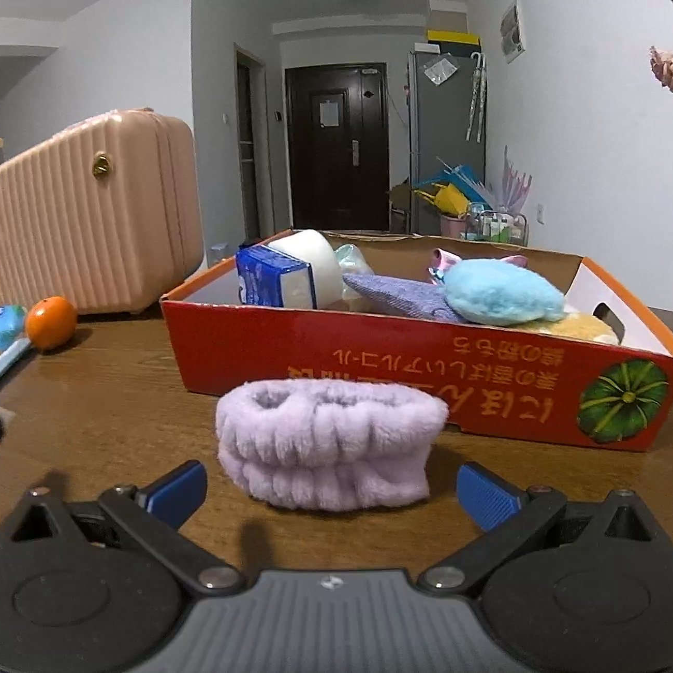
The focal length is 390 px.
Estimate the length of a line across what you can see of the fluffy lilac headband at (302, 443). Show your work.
Physical size: about 9.8 cm
Opposite edges: (217, 438), (430, 451)
Size in pixels = sqrt((430 - 217)^2 + (451 - 438)^2) = 213 px
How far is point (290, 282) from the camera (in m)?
0.217
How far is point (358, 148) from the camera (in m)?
4.010
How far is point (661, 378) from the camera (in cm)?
15.8
